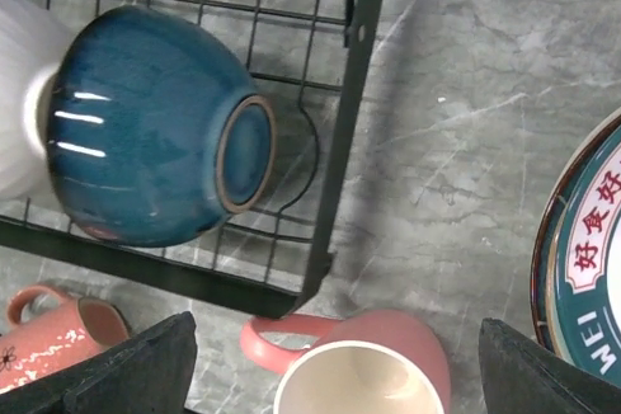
Edge to edge, how wide is the small glossy teal bowl, in cm? Tell me briefly.
=> roughly 10.9 centimeters
If you measured straight from the pink mug @ (x=362, y=399) to the smaller mug @ (x=78, y=329) with a ruler, what would you get, in cm? Answer in a sentence.
=> My estimate is 18.7 centimeters.
i need the depth for the smaller mug @ (x=78, y=329)
Use cm. Tell me briefly.
=> Around 35.0 centimeters.
